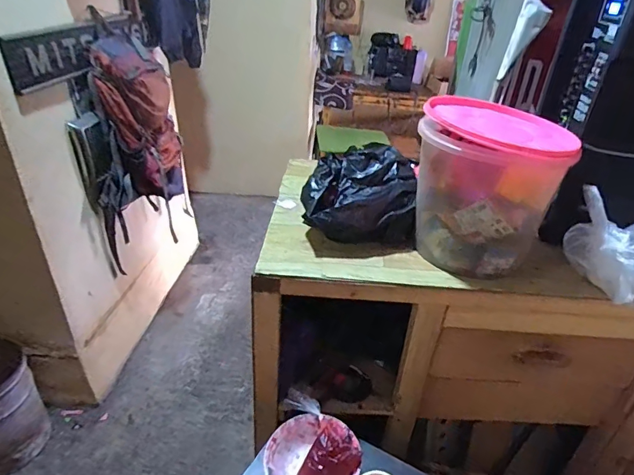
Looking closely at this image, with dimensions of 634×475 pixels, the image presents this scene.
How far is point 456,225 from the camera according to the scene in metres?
0.701

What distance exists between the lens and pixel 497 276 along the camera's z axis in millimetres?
735

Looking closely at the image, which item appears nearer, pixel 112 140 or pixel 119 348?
pixel 112 140

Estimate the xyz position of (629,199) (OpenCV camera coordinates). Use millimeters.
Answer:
(569, -70, 737)

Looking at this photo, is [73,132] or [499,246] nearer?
[499,246]

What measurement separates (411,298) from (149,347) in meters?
1.625

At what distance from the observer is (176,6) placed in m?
2.135

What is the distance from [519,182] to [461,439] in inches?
25.99

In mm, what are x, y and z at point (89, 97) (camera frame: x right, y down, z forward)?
(-773, -480, 1527)

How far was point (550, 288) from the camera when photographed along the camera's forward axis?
2.864 feet

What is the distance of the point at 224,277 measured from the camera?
2442 mm

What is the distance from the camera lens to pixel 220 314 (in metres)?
2.223

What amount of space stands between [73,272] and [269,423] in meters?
1.024

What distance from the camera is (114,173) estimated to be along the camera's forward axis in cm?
163.3

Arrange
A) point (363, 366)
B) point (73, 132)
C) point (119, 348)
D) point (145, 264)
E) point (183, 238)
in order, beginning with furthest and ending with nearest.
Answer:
point (183, 238) → point (145, 264) → point (119, 348) → point (73, 132) → point (363, 366)

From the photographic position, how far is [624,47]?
2.144 ft

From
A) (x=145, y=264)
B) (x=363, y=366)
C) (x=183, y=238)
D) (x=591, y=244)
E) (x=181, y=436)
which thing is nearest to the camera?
(x=591, y=244)

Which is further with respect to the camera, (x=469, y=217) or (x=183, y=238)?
(x=183, y=238)

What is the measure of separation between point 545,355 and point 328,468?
0.454m

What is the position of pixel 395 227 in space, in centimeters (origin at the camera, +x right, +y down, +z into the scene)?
(15.1, -1.9, 80.3)

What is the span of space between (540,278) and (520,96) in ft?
2.090

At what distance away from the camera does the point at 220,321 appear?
2.190m

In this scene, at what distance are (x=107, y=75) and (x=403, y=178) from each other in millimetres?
1235
